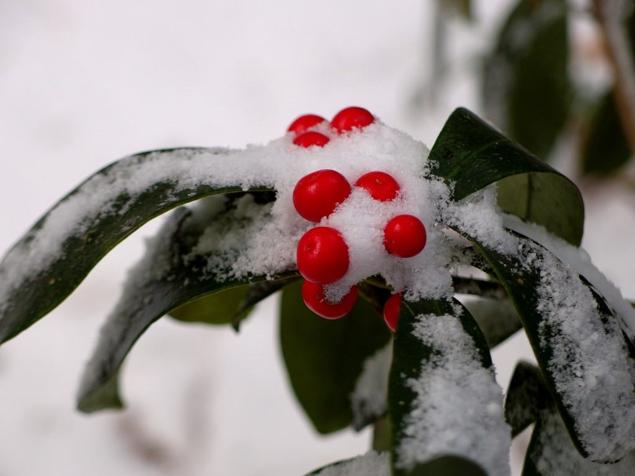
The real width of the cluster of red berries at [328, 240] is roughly 1.7 cm.
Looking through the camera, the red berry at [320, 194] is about 11.7 cm away.
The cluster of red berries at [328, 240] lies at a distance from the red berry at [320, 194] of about 0.8 cm.
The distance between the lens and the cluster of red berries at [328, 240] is 11.4 cm.
